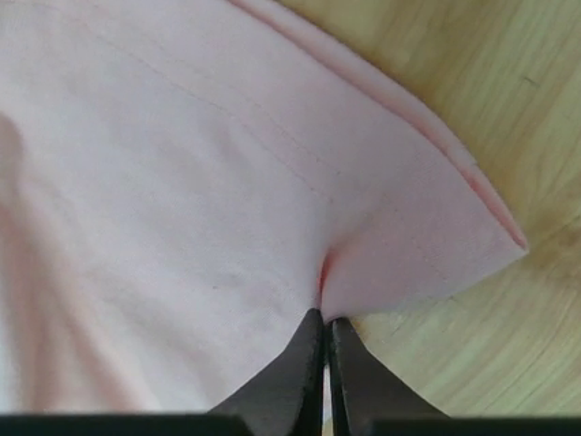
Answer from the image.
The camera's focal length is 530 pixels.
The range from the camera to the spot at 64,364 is 205 mm.
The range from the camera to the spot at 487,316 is 139 mm.
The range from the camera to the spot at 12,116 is 163 mm.
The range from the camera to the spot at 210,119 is 142 mm.
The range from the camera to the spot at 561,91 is 109 mm.
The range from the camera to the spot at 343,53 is 122 mm.
